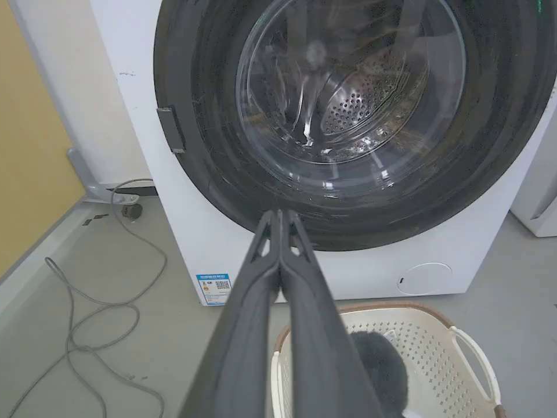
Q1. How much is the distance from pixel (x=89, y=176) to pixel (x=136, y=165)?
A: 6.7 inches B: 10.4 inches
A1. A

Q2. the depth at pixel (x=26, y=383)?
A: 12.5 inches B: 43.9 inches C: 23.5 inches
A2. C

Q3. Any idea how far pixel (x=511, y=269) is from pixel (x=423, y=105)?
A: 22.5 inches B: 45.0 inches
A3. A

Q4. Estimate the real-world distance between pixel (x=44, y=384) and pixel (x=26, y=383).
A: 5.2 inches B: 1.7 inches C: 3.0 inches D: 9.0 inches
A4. B

